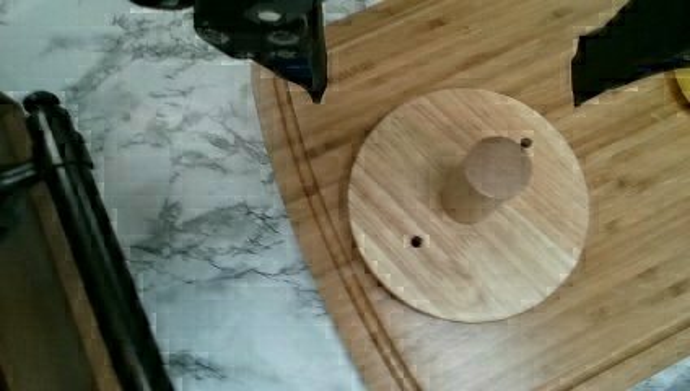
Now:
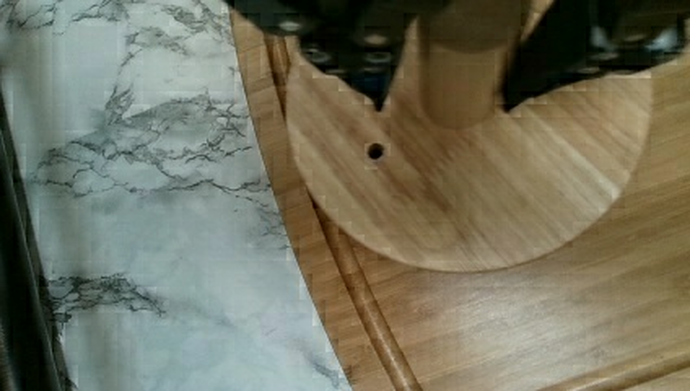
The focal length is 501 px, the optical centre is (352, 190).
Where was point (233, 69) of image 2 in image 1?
[264, 181]
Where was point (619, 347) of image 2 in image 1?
[558, 363]
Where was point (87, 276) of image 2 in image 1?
hidden
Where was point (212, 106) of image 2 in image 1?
[250, 211]
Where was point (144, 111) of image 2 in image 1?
[193, 218]
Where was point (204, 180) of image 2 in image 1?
[249, 269]
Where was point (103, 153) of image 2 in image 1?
[161, 254]
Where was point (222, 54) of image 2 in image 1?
[254, 171]
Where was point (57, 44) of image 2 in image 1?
[109, 166]
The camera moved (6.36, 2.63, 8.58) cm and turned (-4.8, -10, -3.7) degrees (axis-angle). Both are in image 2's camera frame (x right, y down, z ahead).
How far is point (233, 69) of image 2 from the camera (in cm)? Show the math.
Match in image 1: (264, 181)
Lens distortion: small
With the camera's turn undone = (264, 181) rotated by (4.8, 10, 3.7) degrees = (354, 136)
Disparity in x = 354 - 233 = 121 px
Pixels from centre = 354 - 352 = 2 px
Depth = (focal length × move right - pixels from centre × move ahead) / disparity = (501 × 6.36 - 2 × 8.58) / 121 = (3186.36 - 17.16) / 121 = 3169.2 / 121 = 26.2 cm
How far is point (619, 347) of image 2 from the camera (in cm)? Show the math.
Match in image 1: (558, 363)
Lens distortion: small
With the camera's turn undone = (558, 363) rotated by (4.8, 10, 3.7) degrees = (650, 347)
Disparity in x = 650 - 619 = 31 px
Pixels from centre = 650 - 352 = 298 px
Depth = (focal length × move right - pixels from centre × move ahead) / disparity = (501 × 6.36 - 298 × 8.58) / 31 = (3186.36 - 2556.84) / 31 = 629.52 / 31 = 20.3 cm
